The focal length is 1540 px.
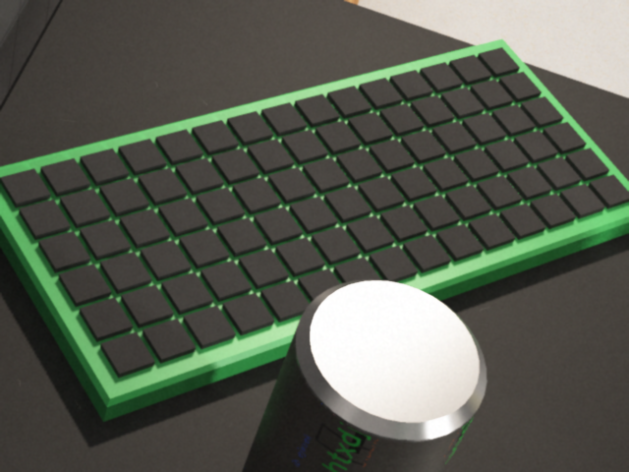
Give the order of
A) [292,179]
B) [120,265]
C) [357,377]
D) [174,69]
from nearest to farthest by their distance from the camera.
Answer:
1. [357,377]
2. [120,265]
3. [292,179]
4. [174,69]

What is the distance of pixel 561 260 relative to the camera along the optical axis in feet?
2.405

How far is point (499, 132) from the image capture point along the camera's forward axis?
2.483ft

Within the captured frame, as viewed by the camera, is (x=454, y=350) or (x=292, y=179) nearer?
(x=454, y=350)

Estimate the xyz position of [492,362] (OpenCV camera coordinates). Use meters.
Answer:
(0.079, 0.056, 0.680)

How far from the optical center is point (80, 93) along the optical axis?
728 millimetres

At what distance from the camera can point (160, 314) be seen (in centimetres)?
63.1

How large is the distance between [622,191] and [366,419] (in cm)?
30.3

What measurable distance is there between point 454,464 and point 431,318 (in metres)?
0.134

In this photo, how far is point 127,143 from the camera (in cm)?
69.4

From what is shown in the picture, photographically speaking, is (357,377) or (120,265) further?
(120,265)

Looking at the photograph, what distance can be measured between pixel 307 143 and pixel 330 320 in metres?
0.219

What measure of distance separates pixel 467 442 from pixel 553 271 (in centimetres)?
11.6

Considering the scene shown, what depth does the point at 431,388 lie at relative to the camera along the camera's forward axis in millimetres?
502

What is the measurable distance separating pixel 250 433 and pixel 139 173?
0.133 metres

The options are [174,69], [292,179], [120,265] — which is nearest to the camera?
[120,265]

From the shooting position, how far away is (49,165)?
670mm

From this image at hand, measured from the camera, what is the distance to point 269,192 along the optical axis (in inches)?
27.22

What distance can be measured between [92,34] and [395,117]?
0.505 ft

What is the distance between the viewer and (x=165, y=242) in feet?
2.155

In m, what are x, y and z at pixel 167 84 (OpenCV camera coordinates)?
(-0.071, -0.073, 0.747)

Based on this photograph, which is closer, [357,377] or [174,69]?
[357,377]

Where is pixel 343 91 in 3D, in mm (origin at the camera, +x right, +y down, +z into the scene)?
(14, -70, 748)
